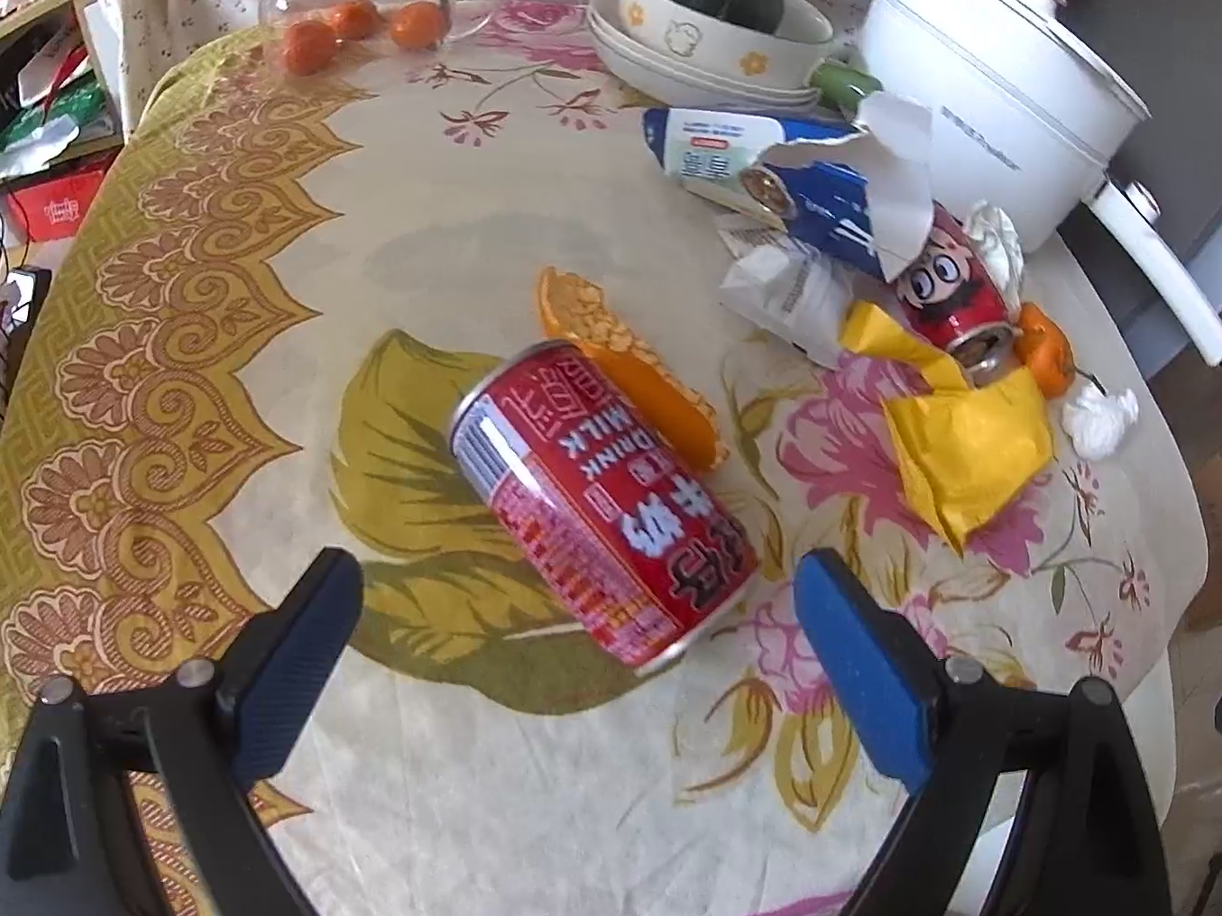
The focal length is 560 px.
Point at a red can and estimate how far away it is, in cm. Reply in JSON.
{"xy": [643, 554], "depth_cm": 12.5}
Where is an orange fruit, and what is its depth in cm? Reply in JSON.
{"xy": [418, 29], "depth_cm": 30.6}
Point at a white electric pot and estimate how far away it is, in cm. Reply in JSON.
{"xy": [1024, 159], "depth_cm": 24.0}
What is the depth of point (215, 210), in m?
0.226
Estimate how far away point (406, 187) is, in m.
0.248
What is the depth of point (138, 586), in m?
0.137
